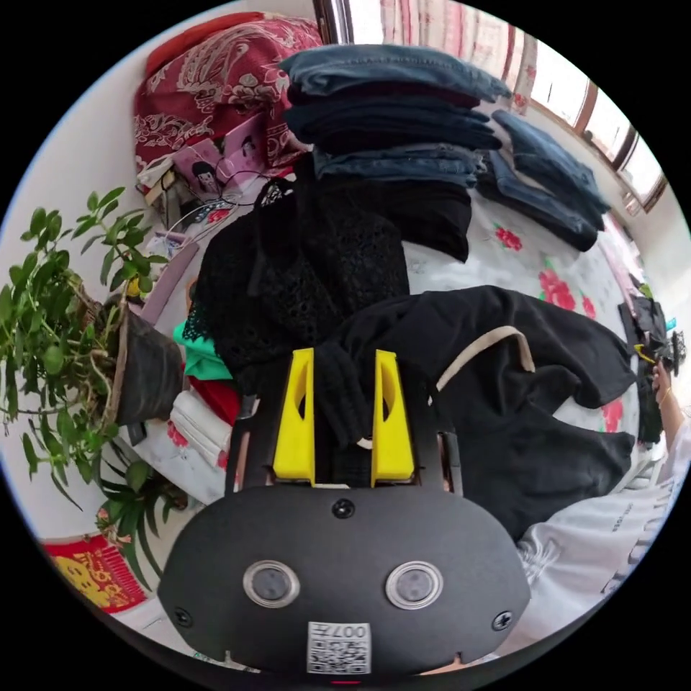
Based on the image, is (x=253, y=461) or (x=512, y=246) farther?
(x=512, y=246)

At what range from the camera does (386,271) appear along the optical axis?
0.23 metres

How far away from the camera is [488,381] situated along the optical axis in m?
0.26

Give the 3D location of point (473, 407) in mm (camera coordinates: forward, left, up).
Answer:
(261, -189, -83)

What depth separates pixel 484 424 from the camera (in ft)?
0.82

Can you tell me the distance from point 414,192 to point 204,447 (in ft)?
1.82

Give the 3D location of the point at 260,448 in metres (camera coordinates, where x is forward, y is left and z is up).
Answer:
(0.066, 0.032, -0.035)

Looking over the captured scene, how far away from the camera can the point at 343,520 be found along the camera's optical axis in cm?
4.3

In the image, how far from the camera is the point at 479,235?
1.121 ft

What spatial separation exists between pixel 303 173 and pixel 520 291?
473mm

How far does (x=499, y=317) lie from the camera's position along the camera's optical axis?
24.7 cm

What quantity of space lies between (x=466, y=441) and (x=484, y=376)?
0.10m

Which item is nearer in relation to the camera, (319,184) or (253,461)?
(253,461)

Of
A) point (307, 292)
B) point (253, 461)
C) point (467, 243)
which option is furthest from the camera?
point (467, 243)

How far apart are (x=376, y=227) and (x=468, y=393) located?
0.27 m

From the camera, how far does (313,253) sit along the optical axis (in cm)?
21.1

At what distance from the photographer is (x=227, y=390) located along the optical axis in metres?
0.26

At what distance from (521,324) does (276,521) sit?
1.231ft

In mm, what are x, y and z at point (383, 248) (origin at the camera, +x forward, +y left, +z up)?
(233, -45, 130)

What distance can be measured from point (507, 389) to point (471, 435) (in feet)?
0.31

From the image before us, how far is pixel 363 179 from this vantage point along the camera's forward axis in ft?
0.79

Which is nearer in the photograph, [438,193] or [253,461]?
[253,461]

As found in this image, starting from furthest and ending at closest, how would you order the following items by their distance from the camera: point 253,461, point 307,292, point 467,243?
point 467,243 > point 307,292 > point 253,461
